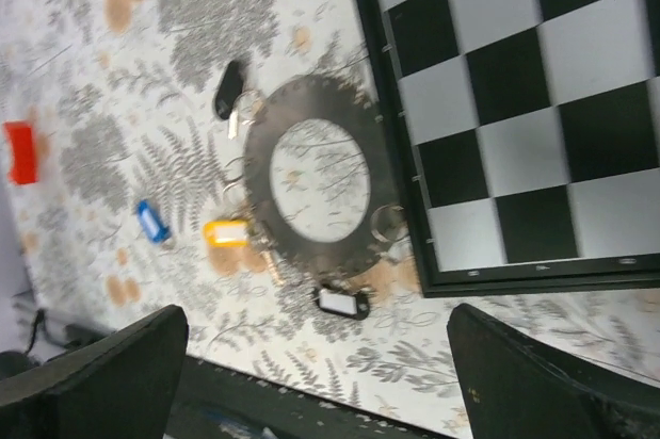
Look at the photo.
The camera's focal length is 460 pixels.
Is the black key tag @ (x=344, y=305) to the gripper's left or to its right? right
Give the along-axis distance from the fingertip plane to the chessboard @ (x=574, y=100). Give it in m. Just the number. 0.097
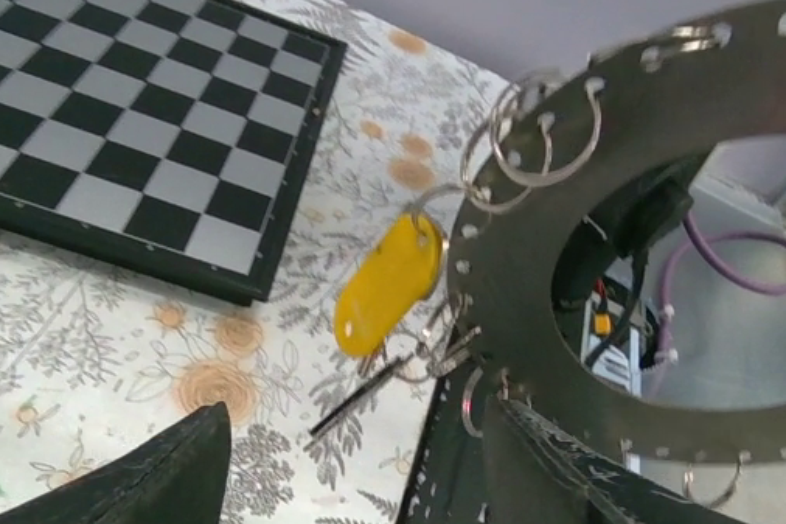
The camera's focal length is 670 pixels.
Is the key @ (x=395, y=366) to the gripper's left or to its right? right
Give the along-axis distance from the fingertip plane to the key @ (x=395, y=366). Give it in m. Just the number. 0.144
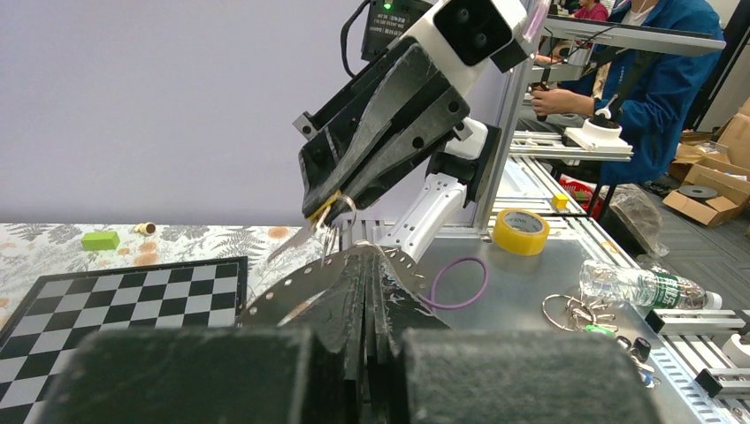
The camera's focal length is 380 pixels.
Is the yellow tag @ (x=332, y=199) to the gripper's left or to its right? left
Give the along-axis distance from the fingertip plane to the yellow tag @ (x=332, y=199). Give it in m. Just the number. 0.046
